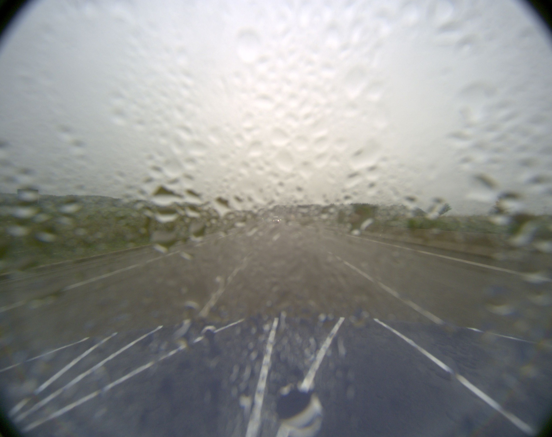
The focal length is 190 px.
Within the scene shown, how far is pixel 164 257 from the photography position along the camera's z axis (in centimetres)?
922

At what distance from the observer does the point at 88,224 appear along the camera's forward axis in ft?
45.1

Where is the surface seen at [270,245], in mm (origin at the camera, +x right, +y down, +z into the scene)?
(-417, 1568, 12205)

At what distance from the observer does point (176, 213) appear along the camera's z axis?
2732 centimetres

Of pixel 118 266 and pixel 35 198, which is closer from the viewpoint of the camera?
pixel 118 266

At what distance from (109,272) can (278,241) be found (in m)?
9.14

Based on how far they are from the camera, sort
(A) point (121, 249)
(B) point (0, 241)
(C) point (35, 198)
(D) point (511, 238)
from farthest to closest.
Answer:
(C) point (35, 198)
(A) point (121, 249)
(B) point (0, 241)
(D) point (511, 238)

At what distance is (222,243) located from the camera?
45.8ft

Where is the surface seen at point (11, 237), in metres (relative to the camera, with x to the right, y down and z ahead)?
(-12.60, 0.79, 9.19)

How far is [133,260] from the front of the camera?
8762 millimetres

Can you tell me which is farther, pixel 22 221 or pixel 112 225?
pixel 112 225

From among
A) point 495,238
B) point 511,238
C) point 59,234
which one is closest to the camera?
point 511,238

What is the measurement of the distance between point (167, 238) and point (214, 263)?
13674 mm

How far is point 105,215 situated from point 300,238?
16.4 metres

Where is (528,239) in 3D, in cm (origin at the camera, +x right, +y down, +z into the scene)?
(767, 58, 590)

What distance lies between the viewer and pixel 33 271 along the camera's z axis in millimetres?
7001

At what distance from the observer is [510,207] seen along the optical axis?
2751 cm

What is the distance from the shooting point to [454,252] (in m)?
7.73

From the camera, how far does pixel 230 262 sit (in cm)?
758

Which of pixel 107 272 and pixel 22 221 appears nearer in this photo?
pixel 107 272

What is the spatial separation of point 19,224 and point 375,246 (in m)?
19.1

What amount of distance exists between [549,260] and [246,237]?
16619 millimetres

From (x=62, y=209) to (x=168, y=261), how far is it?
12135 millimetres
